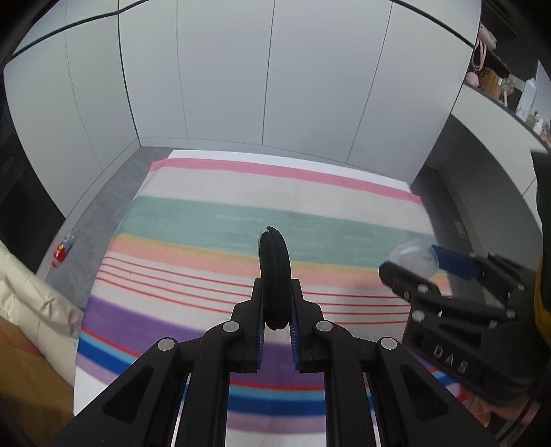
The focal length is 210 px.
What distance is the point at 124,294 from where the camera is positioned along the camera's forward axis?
22.0 cm

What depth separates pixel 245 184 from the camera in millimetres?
355

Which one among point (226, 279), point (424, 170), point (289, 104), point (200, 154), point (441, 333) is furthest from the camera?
point (424, 170)

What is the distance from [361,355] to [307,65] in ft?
3.289

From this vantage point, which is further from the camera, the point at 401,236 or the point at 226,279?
the point at 401,236

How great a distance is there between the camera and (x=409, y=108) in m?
0.715

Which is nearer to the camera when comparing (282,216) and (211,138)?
(282,216)

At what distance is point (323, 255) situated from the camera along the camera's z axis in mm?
286

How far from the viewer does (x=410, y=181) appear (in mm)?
1037

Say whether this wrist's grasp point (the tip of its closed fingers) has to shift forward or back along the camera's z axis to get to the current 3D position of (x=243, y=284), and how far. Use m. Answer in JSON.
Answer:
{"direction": "forward", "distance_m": 0.120}

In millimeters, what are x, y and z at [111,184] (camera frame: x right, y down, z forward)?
(-971, -287, 967)

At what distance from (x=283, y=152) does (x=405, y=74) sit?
0.779m

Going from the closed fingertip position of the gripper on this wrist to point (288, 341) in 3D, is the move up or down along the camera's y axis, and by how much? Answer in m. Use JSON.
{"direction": "down", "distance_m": 0.088}

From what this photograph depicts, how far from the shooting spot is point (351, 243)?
301mm

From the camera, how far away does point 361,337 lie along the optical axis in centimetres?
22.0

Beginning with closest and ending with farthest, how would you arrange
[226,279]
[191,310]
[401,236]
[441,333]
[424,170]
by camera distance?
[441,333] → [191,310] → [226,279] → [401,236] → [424,170]

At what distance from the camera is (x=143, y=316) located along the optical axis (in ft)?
0.685

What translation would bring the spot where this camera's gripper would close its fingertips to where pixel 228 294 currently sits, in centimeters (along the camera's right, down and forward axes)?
(-5.4, 3.9, 11.2)

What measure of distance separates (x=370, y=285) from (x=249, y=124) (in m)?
1.012

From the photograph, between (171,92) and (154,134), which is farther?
(154,134)

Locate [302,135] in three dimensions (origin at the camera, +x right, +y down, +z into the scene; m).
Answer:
(0.148, -0.499, 0.999)

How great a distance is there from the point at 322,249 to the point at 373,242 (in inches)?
3.56

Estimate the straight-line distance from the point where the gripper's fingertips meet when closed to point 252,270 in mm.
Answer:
136

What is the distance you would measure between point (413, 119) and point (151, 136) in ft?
5.057

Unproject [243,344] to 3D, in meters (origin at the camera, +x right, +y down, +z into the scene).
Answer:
(-0.011, 0.041, 0.069)

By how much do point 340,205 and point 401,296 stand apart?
0.250 metres

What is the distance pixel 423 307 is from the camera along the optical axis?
89mm
